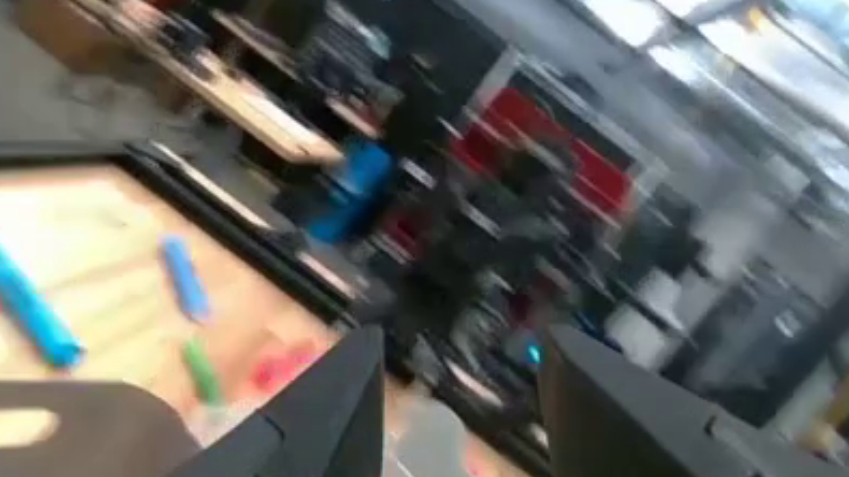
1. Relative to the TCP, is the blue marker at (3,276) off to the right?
no
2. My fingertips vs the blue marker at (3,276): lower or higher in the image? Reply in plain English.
The fingertips are lower in the image.
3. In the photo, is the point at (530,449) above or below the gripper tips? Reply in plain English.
The point at (530,449) appears below the gripper tips in the photo.
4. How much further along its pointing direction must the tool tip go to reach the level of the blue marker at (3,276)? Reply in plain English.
Looking down the gripper's axis, the fingertips are behind the blue marker at (3,276) by 301mm.
